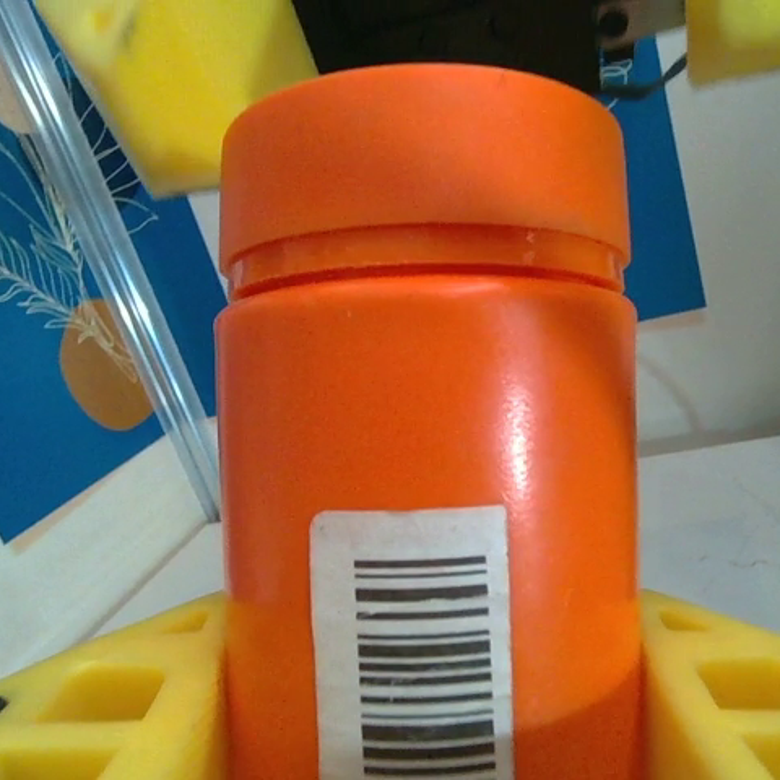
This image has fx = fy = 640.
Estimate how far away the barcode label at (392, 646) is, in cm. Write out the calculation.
Actual size: about 1.9 cm
Opposite edges: (316, 649), (510, 642)
Apparent size = sqrt((510 - 316)^2 + (649 - 642)^2) = 194 px
Depth = focal length * actual size / apparent size = 640 * 1.9 / 194 = 6.3 cm
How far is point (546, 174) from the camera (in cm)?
6.2
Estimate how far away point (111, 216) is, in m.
0.774
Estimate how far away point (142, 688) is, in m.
0.067
